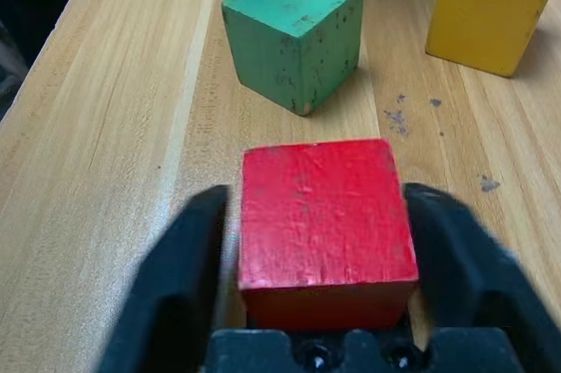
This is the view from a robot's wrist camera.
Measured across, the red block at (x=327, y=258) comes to four centimetres.
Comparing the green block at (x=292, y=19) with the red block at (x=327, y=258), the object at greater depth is the green block.
